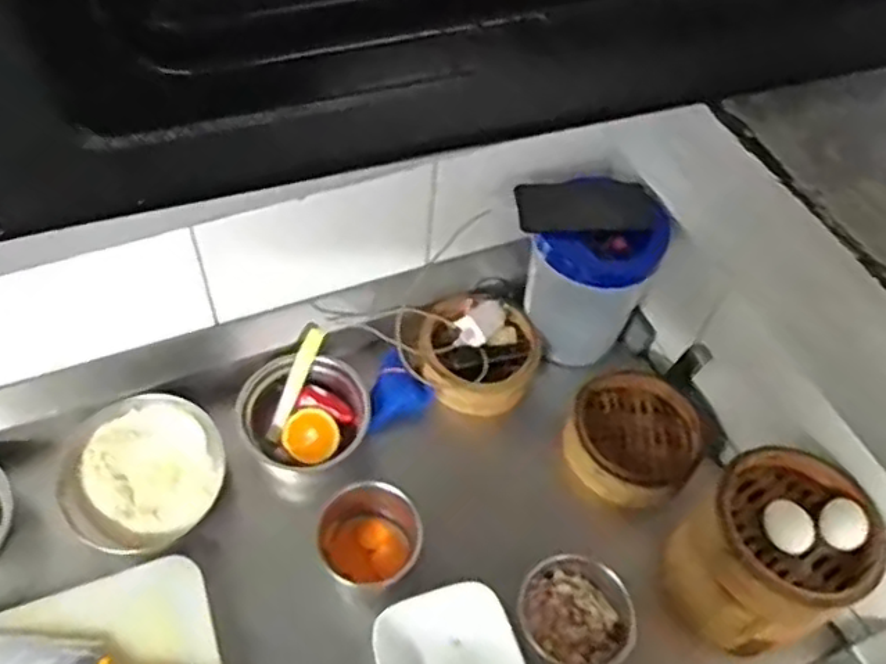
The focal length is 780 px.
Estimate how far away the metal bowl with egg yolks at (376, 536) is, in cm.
93.1
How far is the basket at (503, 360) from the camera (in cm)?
107.9
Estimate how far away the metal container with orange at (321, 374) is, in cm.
104.7
